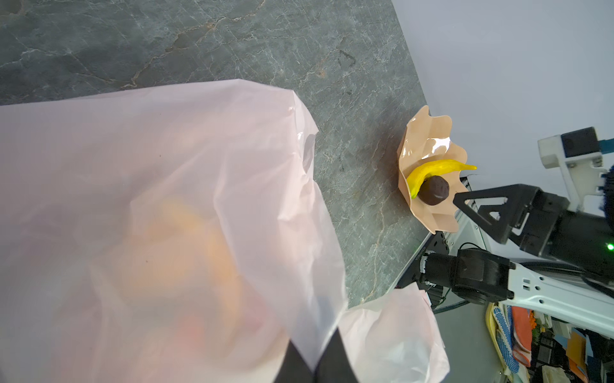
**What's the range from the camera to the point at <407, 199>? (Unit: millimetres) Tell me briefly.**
Measured from the camera, the point at <407, 199> is 410 mm away.

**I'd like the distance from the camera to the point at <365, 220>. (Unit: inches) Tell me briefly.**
In camera coordinates, the point at <365, 220> has a depth of 16.2 in.

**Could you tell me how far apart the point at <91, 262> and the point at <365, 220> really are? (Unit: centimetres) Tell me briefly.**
Straight-line distance, the point at <91, 262> to the point at <365, 220>: 37.4 cm.

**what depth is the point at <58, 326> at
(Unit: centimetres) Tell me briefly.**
Seen from the camera, the point at <58, 326> lies at a depth of 18.2 cm.

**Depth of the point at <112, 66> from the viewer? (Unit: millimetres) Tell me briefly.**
The camera is separated from the point at <112, 66> by 232 mm.

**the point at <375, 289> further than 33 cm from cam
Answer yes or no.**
yes

